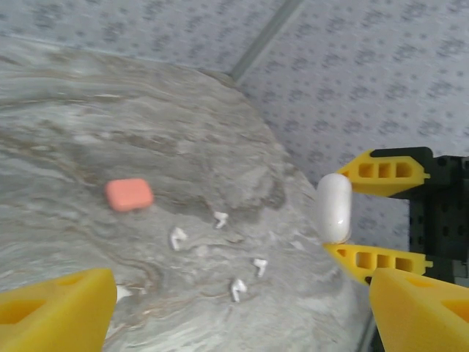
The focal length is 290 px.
### Is the orange-red case located at (129, 193)'s width under 90 mm? Answer yes or no.
yes

### Depth to the orange-red case located at (129, 193), please.
374 mm

### Let me check the distance from the orange-red case located at (129, 193) to the earbuds located at (220, 218).
166 mm

